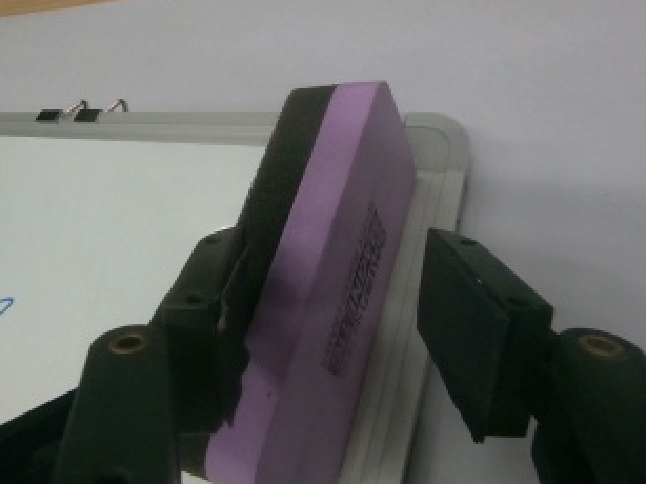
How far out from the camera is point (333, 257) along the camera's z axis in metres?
0.092

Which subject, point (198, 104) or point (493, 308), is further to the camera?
point (198, 104)

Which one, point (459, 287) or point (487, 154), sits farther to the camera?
point (487, 154)

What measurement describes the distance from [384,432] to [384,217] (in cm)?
6.1

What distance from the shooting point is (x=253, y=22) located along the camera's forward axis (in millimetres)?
252

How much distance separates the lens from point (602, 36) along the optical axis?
180 mm

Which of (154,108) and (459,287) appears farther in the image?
(154,108)

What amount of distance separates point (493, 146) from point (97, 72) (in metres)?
0.245

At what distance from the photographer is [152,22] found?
287 millimetres

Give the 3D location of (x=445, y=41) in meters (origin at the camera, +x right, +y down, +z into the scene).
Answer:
(0.053, -0.088, 0.203)

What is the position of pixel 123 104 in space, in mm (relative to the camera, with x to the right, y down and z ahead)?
(-116, -80, 256)

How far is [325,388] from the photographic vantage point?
3.70 inches

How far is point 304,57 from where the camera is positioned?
0.225m

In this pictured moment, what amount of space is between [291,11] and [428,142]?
5.10 inches

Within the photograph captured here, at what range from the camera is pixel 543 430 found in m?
0.071

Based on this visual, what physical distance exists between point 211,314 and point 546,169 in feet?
0.452

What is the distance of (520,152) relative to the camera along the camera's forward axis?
0.552 feet
